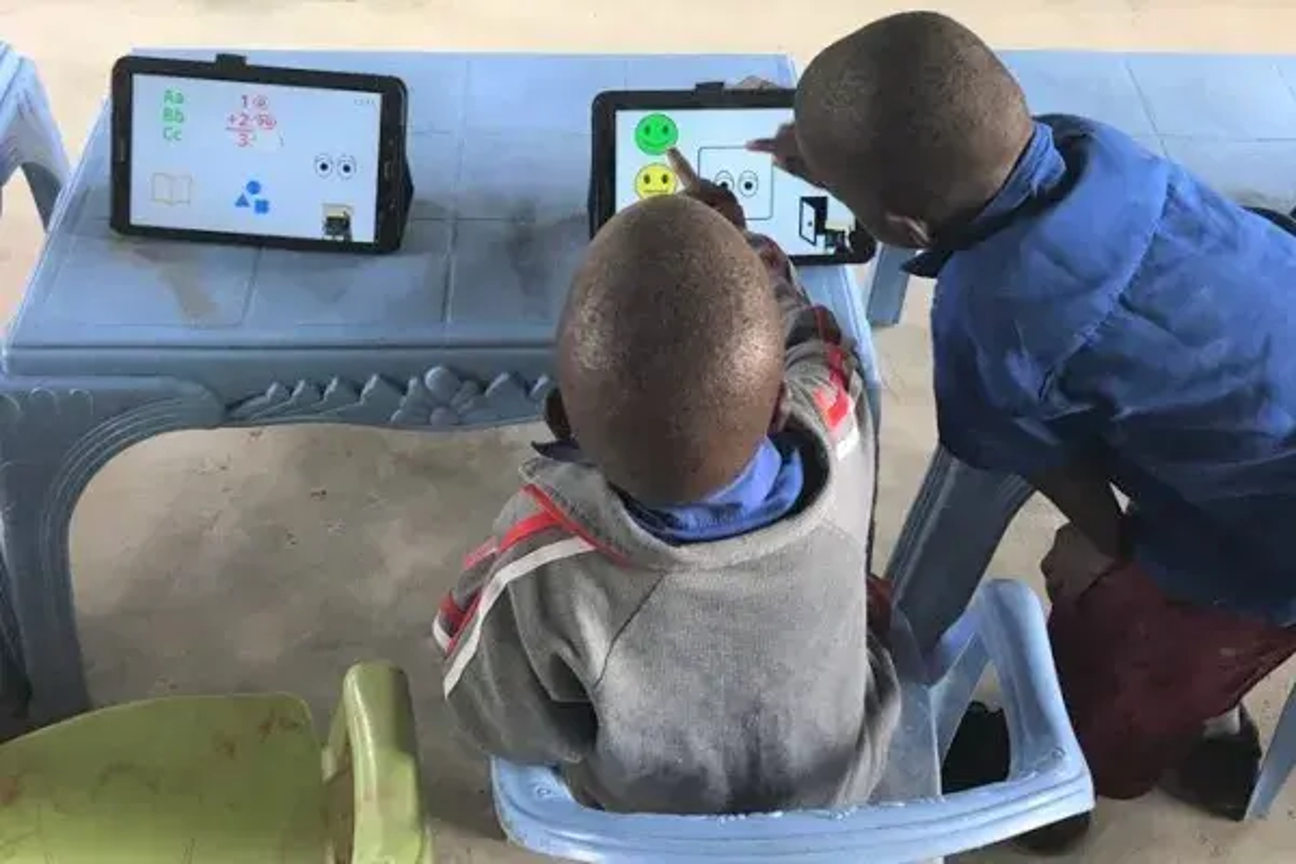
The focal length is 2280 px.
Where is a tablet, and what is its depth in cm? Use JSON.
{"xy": [258, 154], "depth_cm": 179.2}
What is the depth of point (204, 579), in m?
2.166
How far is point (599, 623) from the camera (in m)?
1.417
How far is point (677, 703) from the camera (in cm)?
146.1
